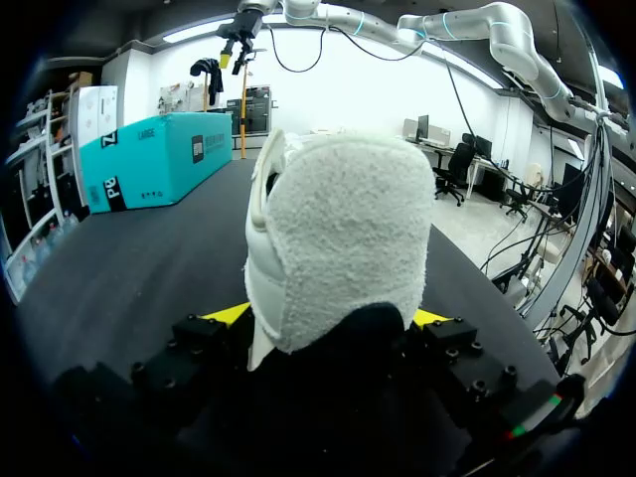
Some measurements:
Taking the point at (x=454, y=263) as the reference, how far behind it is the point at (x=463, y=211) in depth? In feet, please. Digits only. 7.5
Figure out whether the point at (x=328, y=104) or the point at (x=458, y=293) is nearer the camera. point at (x=458, y=293)
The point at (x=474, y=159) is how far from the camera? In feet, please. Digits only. 8.6
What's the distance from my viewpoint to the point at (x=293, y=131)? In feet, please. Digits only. 9.2
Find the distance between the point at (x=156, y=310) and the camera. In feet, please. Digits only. 0.4
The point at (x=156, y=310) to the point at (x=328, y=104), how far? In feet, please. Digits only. 10.5
